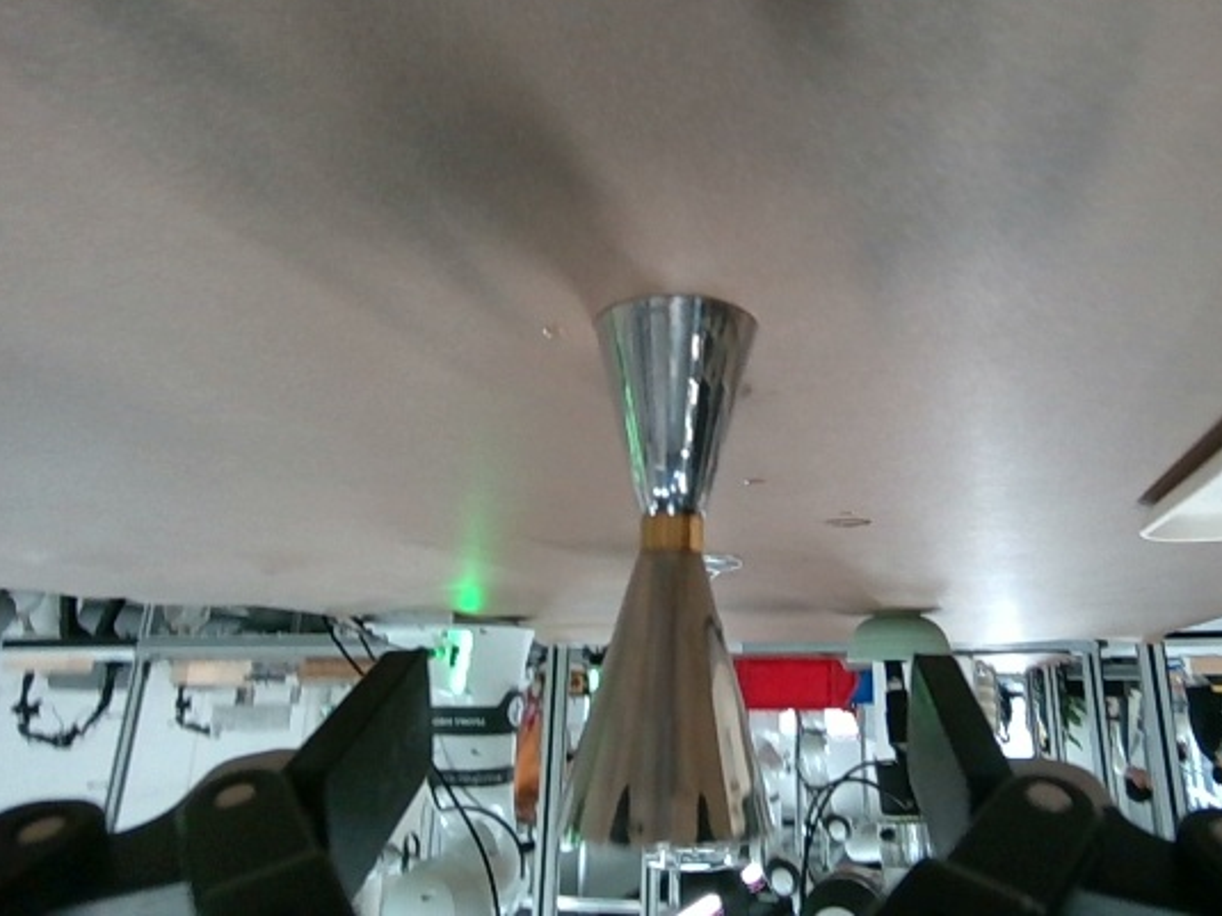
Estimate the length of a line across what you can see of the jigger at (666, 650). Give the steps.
Actual size ~ 11.5 cm
Opposite edges: (666, 295), (666, 846)
Size in pixels = 846 - 295 = 551 px
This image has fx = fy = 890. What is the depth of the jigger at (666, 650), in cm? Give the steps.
Distance = focal length * actual size / size in pixels = 890 * 11.5 / 551 = 18.6 cm
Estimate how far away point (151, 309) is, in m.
0.214
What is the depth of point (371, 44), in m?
0.125
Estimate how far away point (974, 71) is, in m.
0.131
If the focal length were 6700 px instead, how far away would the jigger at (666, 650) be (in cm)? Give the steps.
Distance = focal length * actual size / size in pixels = 6700 * 11.5 / 551 = 139.8 cm
